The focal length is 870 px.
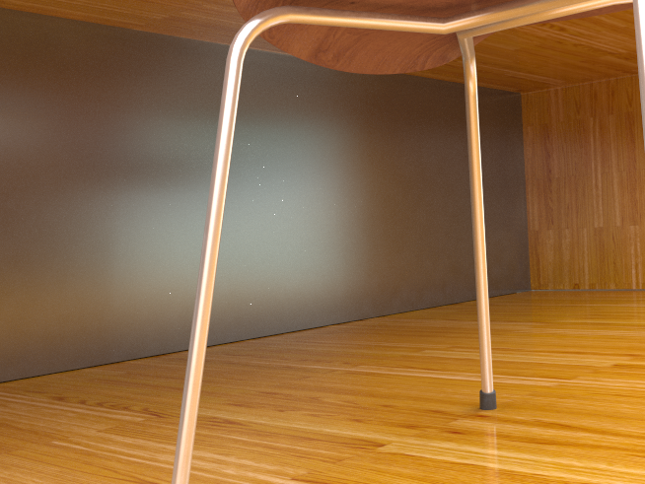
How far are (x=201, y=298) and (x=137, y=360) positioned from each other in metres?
0.91

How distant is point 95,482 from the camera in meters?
0.72

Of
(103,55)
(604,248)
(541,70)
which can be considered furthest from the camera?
(604,248)

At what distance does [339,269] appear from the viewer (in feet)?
6.13

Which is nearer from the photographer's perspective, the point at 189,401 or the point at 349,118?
the point at 189,401

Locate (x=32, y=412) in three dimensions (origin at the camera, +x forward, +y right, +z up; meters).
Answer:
(1.05, -0.35, -0.20)

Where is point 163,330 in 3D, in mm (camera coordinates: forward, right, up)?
(1526, -276, -154)

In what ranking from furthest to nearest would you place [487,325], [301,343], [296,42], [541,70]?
[541,70] > [301,343] > [487,325] > [296,42]

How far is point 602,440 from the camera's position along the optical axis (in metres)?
0.74

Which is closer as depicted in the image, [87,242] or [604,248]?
[87,242]

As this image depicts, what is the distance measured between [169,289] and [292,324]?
31 cm

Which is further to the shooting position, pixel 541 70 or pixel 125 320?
pixel 541 70

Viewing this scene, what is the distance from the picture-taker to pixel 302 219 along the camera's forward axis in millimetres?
1790

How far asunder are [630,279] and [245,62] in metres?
1.20

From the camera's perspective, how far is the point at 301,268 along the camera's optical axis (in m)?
1.78

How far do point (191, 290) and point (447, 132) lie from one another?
2.93 feet

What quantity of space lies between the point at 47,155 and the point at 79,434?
1.97 ft

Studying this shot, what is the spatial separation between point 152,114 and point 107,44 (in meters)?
0.14

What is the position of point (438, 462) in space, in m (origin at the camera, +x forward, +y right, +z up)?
(0.71, 0.09, -0.18)

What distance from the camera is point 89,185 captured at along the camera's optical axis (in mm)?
1430

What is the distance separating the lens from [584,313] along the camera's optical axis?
1.76 metres

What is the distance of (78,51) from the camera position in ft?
4.68

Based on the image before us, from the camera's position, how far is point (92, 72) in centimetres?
144
